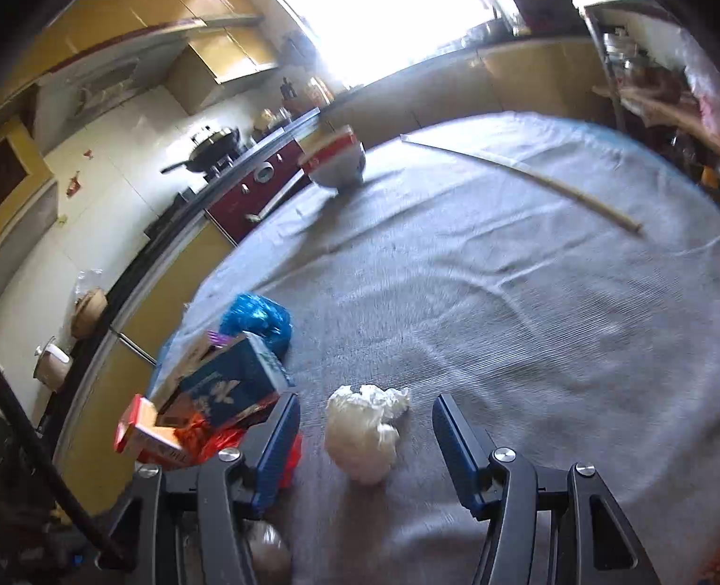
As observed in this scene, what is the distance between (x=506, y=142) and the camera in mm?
346

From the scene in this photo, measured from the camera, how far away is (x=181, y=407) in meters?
0.21

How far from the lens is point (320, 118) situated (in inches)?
51.46

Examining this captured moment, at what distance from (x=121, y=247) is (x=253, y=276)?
965 mm

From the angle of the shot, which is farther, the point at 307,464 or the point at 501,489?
the point at 307,464

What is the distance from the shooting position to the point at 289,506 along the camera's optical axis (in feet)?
0.49

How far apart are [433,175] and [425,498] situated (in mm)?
378

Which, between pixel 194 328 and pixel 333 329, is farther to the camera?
pixel 194 328

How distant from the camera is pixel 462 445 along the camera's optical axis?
2.94 inches

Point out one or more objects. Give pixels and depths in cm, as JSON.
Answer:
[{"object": "wok", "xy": [213, 143], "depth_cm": 101.1}, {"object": "crumpled white paper wad", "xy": [366, 433], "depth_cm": 12.4}]

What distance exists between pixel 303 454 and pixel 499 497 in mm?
155

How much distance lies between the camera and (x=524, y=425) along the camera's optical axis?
118 millimetres

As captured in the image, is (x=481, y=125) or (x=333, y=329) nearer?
(x=333, y=329)

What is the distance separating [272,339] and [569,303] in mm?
240

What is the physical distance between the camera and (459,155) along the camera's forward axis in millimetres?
385

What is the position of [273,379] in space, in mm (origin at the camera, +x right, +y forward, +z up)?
(-61, 189, -60)

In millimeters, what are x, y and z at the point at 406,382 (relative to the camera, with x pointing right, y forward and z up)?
(30, 176, -57)

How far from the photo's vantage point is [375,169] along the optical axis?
0.52m
